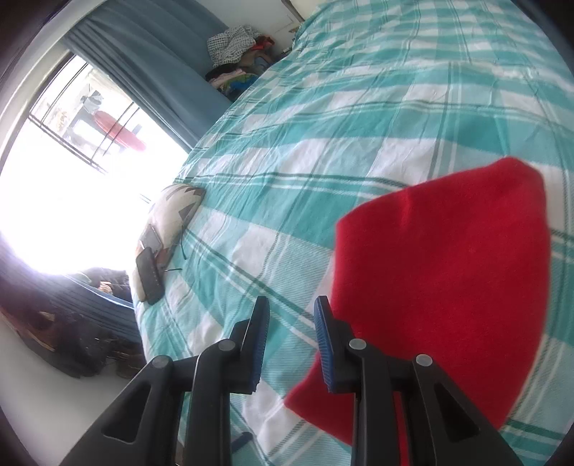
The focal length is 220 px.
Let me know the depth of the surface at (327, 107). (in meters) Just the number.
0.38

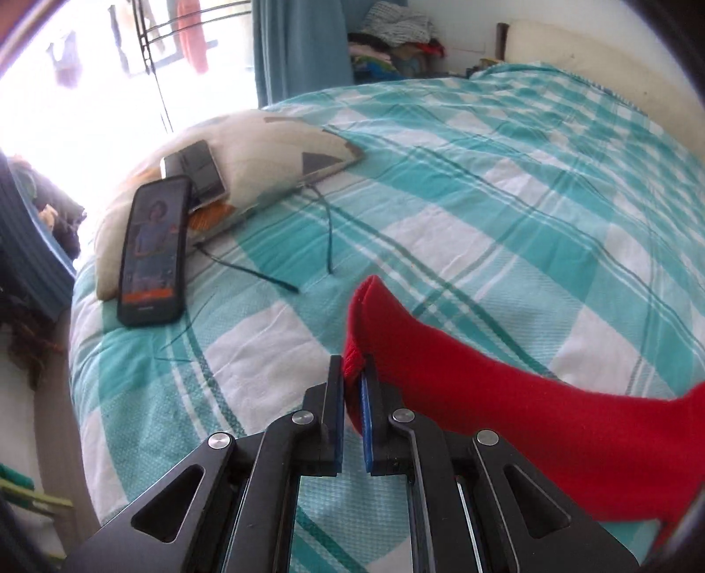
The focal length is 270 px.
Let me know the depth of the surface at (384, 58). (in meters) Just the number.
1.24

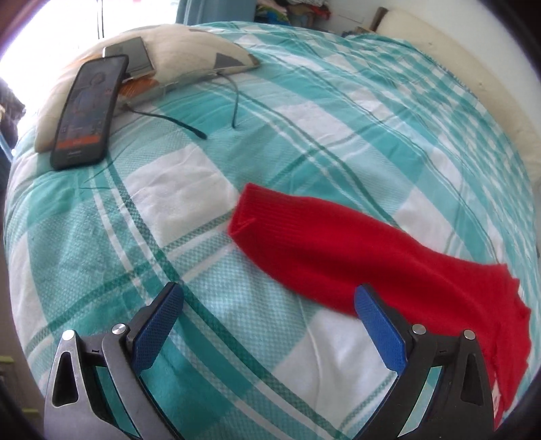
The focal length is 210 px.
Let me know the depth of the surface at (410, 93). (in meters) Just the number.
0.44

